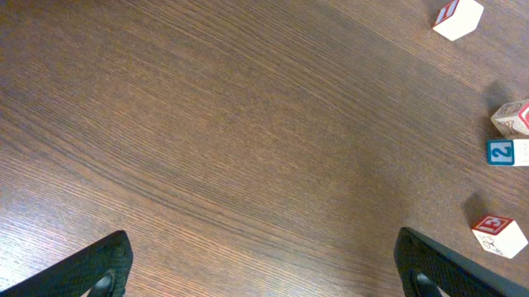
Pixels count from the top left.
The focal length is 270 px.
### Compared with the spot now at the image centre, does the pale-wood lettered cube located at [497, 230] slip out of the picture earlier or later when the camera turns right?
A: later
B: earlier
A

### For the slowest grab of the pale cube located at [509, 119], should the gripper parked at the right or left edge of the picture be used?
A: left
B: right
A

